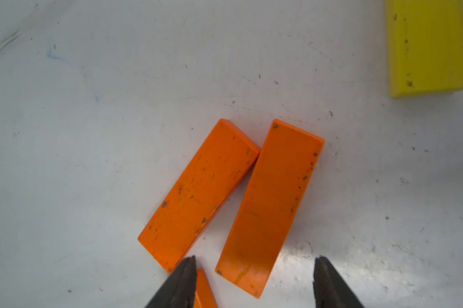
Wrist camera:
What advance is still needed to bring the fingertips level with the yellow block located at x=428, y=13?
5.5 centimetres
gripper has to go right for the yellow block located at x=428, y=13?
Yep
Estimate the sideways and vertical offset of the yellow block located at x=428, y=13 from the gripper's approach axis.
Right: 7.7 centimetres, then up: 8.9 centimetres
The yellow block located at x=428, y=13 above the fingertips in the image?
Yep
